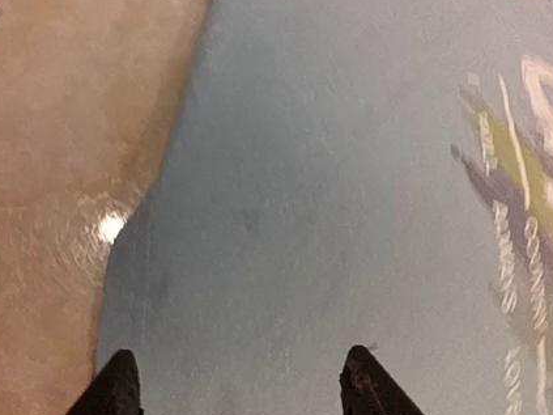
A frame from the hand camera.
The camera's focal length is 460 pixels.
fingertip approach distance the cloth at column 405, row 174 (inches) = 5.8
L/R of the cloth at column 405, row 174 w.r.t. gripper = right
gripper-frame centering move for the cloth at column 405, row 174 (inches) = right: 3.7, then down: 1.5
